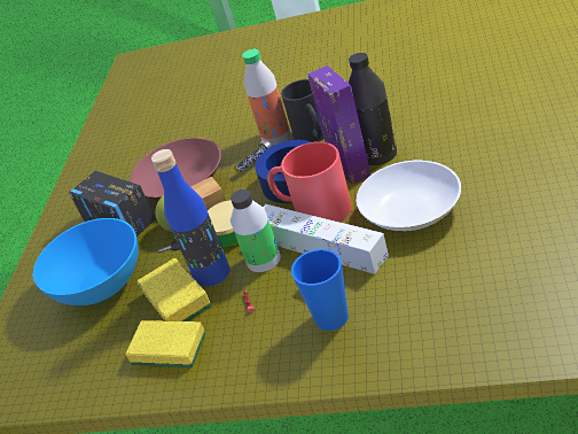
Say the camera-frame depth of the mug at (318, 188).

I'd say 1155 mm.

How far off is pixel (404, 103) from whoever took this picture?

It's roughly 1418 mm from the lens.

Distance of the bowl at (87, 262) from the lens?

Its depth is about 1268 mm.

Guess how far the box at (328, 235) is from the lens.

About 1119 mm.

